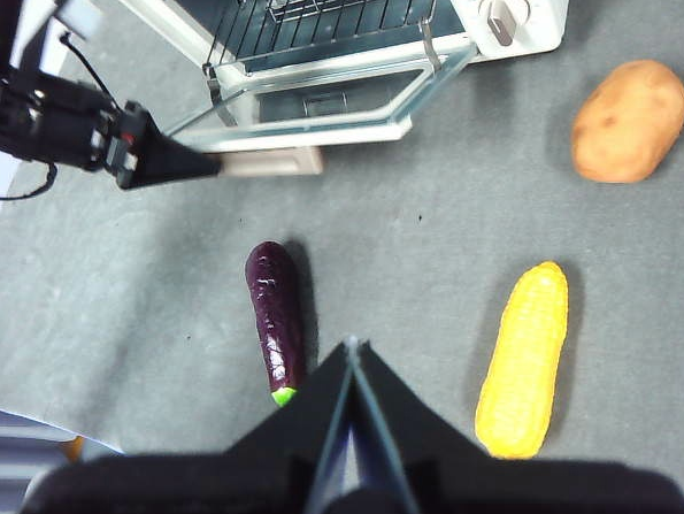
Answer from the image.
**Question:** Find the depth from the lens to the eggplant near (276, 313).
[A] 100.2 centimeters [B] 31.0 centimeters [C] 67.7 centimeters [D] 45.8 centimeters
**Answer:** D

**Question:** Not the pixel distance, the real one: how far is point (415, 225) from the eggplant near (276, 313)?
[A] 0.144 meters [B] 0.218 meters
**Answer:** A

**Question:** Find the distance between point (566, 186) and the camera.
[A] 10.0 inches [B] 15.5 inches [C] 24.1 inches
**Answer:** B

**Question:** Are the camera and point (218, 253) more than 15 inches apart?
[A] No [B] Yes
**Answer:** B

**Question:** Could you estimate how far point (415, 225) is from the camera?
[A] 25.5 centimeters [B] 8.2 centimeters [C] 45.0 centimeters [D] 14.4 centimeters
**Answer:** C

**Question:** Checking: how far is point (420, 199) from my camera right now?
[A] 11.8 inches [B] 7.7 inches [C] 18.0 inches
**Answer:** C

